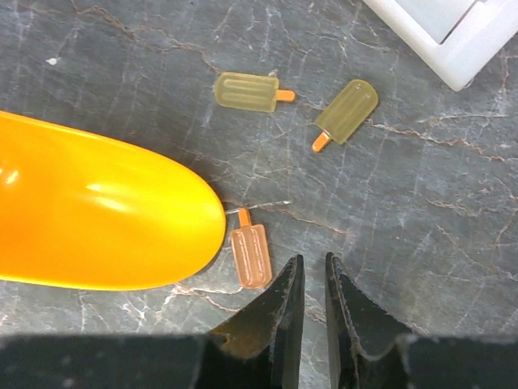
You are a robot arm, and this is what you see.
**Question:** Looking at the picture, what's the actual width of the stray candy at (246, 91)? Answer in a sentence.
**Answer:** The width of the stray candy at (246, 91) is 1.4 cm.

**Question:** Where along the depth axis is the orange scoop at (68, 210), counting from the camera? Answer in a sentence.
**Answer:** The orange scoop at (68, 210) has a depth from the camera of 14.8 cm.

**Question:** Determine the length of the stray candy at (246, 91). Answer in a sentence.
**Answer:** The object referred to as the stray candy at (246, 91) is roughly 3.7 cm long.

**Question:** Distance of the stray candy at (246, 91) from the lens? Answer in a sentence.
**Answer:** Along the camera's viewing axis, the stray candy at (246, 91) is 17.1 cm out.

